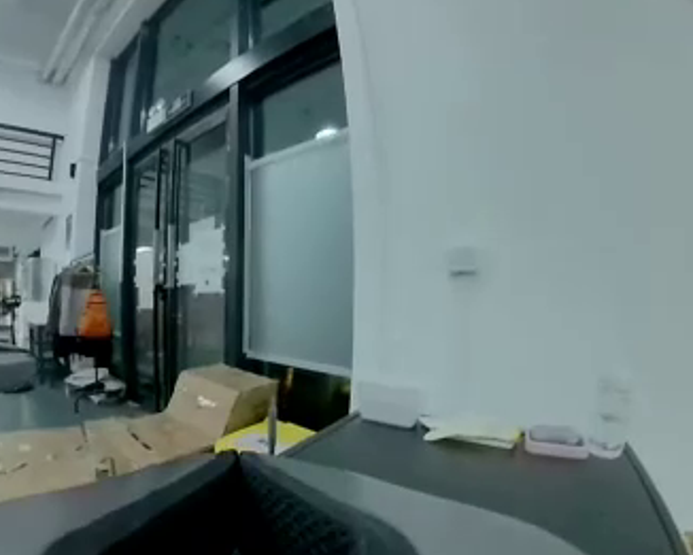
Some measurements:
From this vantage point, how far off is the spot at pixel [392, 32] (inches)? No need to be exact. Estimated at 46 inches.
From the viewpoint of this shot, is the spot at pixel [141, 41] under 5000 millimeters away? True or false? True
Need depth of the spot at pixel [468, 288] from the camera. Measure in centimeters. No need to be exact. The camera is 106 centimeters from the spot at pixel [468, 288].
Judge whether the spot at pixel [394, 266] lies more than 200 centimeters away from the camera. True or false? False
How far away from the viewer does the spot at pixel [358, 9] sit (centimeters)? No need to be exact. About 124 centimeters.
